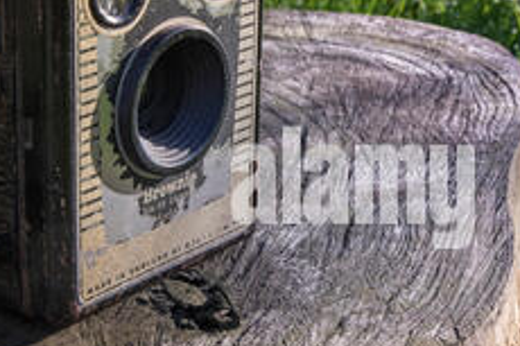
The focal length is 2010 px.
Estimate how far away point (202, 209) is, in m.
0.565
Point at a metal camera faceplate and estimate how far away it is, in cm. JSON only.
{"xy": [105, 175], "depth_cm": 52.8}
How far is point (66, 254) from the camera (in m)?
0.523
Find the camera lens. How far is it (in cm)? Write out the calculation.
Position in the image: (172, 100)
Edges: (145, 175), (197, 28)
Size in pixels = sqrt((197 - 145)**2 + (175 - 28)**2) = 156 px
True size ~ 4.3 cm
Depth = focal length * true size / size in pixels = 2010 * 4.3 / 156 = 55.4 cm
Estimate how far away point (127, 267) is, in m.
0.544
